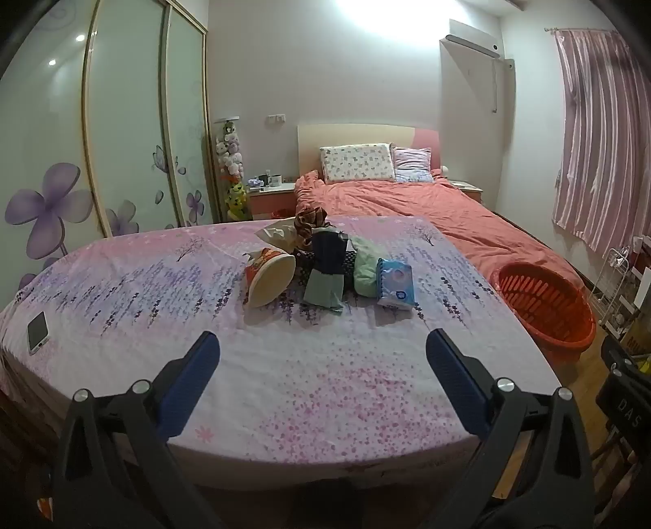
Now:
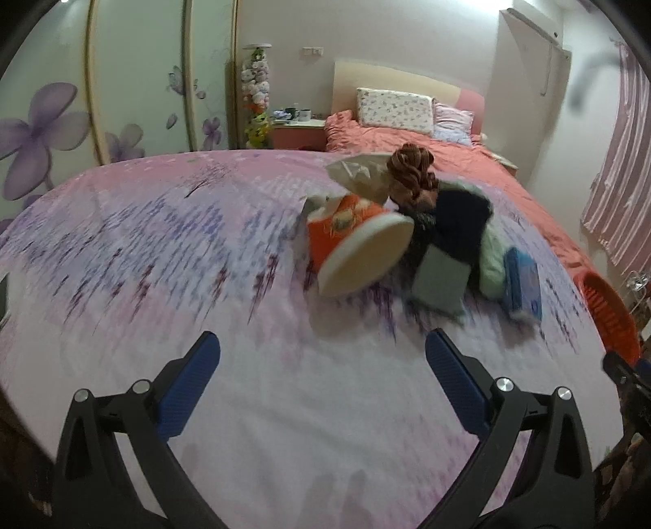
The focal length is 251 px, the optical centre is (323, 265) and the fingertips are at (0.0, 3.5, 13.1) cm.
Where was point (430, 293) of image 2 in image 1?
[313, 297]
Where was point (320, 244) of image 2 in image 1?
[249, 278]
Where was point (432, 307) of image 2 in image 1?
[317, 305]
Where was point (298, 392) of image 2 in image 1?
[232, 351]
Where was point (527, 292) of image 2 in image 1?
[391, 286]
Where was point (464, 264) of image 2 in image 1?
[335, 277]
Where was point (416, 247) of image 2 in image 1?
[307, 272]
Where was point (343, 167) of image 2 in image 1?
[264, 232]
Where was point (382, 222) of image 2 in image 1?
[274, 260]
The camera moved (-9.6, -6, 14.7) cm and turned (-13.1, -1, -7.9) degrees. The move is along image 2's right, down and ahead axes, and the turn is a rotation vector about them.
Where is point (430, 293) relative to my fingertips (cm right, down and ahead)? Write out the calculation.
In image 1: (313, 297)
Lens distortion: small
With the camera's turn undone = (313, 297) rotated by (13.1, 1, 7.9) degrees = (317, 238)
Shift in x = 317 - 430 = -113 px
Pixels from centre = 317 - 323 = -6 px
Depth = (focal length × move right - pixels from centre × move ahead) / shift = (251 × (-9.6) - (-6) × 14.7) / (-113) = (-2409.6 - (-88.2)) / (-113) = -2321.4 / (-113) = 20.5 cm
Right of the camera ≈ 9.3 cm
Down from the camera ≈ 2.4 cm
Offset = (right, down, depth) - fingertips = (9.3, 2.4, 20.5) - (0.0, 3.5, 13.1) = (9.3, -1.1, 7.4) cm
Would closing now pinch that exact spot? no
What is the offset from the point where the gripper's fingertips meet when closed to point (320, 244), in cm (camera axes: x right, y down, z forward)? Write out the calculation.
In image 1: (249, 278)
Lens distortion: small
With the camera's turn undone = (249, 278) rotated by (13.1, 1, 7.9) degrees = (255, 210)
Shift in x = 255 - 320 = -65 px
Pixels from centre = 255 - 323 = -68 px
Depth = (focal length × move right - pixels from centre × move ahead) / shift = (251 × (-9.6) - (-68) × 14.7) / (-65) = (-2409.6 - (-999.6)) / (-65) = -1410 / (-65) = 21.7 cm
Right of the camera = (x - centre x) × depth / focal length = (320 - 323) × 21.7 / 251 = -0.3 cm
Down from the camera = (y - centre y) × depth / focal length = (244 - 265) × 21.7 / 251 = -1.8 cm
Offset = (right, down, depth) - fingertips = (-0.3, -1.8, 21.7) - (0.0, 3.5, 13.1) = (-0.3, -5.3, 8.6) cm
Would closing now pinch that exact spot? no
